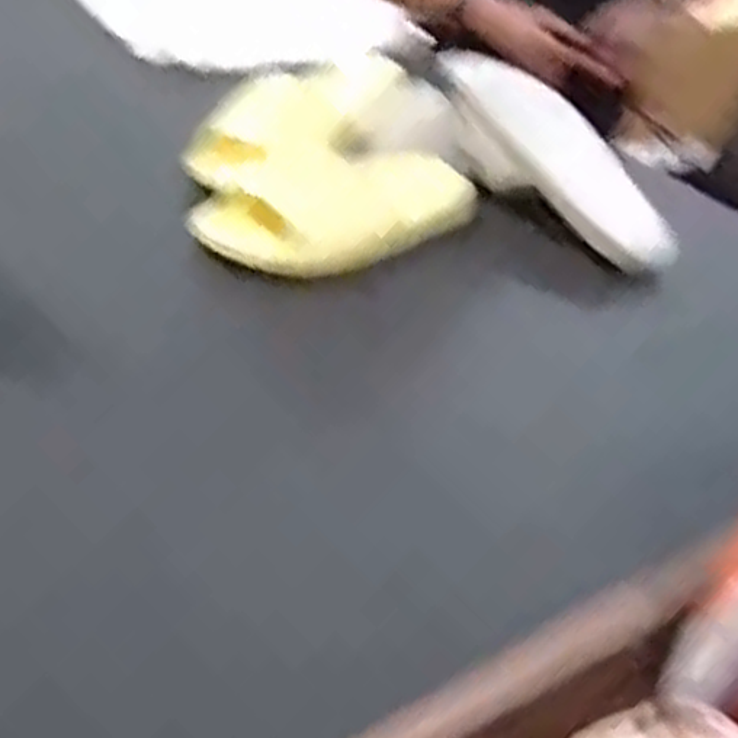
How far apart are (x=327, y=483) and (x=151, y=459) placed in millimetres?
133

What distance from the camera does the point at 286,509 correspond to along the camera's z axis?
2.583 feet

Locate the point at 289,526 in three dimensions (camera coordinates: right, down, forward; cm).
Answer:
(-5.9, 11.7, 78.8)

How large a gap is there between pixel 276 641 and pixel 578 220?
42.4cm

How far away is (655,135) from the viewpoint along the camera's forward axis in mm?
1480

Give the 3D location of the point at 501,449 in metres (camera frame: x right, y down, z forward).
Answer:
(0.101, 0.061, 0.818)

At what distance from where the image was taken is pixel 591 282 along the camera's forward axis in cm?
89.4

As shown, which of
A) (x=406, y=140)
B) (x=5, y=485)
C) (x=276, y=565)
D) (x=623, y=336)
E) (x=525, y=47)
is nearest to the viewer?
(x=5, y=485)

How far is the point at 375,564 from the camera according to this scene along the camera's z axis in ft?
2.62

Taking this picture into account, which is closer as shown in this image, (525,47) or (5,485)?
(5,485)

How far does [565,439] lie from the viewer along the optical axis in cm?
82.5

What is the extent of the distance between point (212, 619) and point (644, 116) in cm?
100.6

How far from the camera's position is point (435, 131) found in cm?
96.8

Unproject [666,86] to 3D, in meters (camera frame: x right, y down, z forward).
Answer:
(0.398, -0.379, 1.451)

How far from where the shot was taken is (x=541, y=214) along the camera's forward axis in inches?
36.13

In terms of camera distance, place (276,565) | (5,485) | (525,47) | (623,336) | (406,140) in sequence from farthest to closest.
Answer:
1. (525,47)
2. (406,140)
3. (623,336)
4. (276,565)
5. (5,485)

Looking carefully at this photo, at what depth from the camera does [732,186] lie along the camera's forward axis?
1.45 meters

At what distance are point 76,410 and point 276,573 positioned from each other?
0.630 ft

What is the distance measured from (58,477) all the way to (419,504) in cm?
26.6

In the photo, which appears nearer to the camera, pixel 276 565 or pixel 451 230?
pixel 276 565

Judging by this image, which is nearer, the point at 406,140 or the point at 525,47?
the point at 406,140

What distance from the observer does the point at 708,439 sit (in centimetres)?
82.0

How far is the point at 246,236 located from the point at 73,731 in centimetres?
37.5
